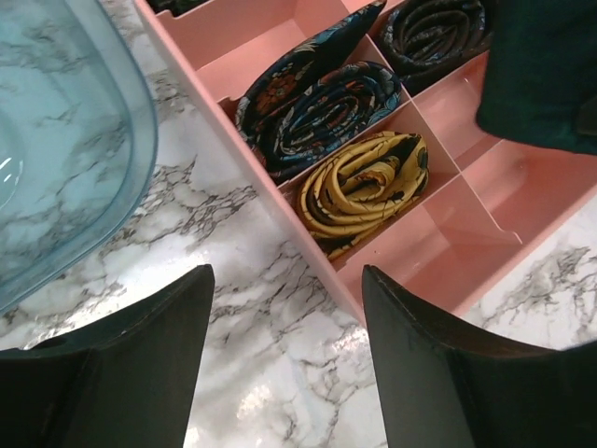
Relative to the camera, the spot at (268, 404) sits at a depth of 27.0 centimetres.
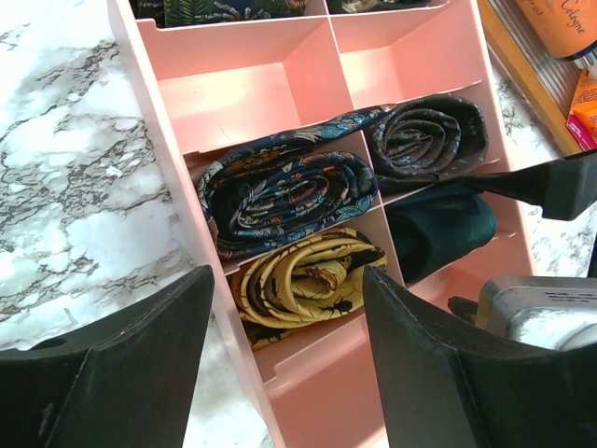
Relative to the camera, the gold-patterned coil at (304, 280) sits at a depth of 22.3 centimetres.
